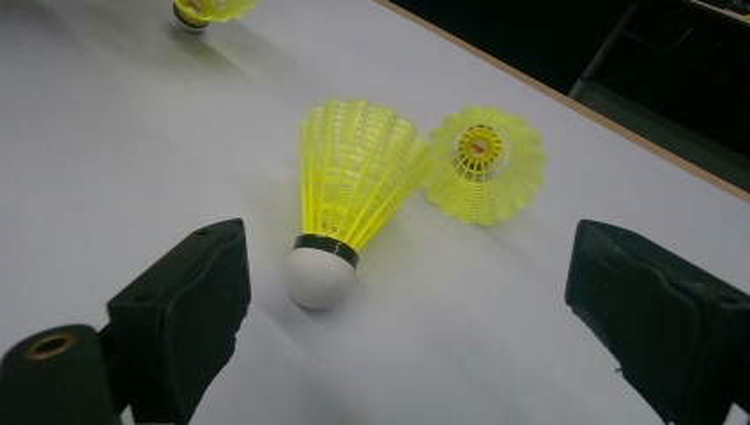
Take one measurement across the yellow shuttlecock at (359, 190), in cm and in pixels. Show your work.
Actual span ≈ 7.7 cm
Edge pixels: (349, 288), (368, 103)
Apparent span = √((368 - 349)² + (288 - 103)²) = 186 px
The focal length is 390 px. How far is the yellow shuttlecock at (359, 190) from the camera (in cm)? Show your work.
Distance from the camera = focal length · actual span / apparent span = 390 · 7.7 / 186 = 16.1 cm
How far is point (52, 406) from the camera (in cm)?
4.6
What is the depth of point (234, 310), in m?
0.08
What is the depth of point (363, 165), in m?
0.16
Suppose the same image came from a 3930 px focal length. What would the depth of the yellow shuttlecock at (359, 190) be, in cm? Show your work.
Distance from the camera = focal length · actual span / apparent span = 3930 · 7.7 / 186 = 162.7 cm
